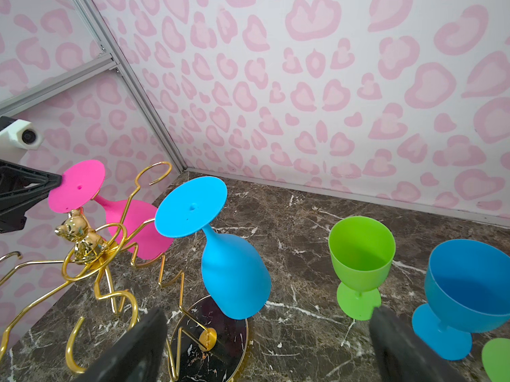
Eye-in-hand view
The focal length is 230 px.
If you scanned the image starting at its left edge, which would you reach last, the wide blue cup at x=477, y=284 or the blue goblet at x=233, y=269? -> the wide blue cup
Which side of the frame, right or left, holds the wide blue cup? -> right
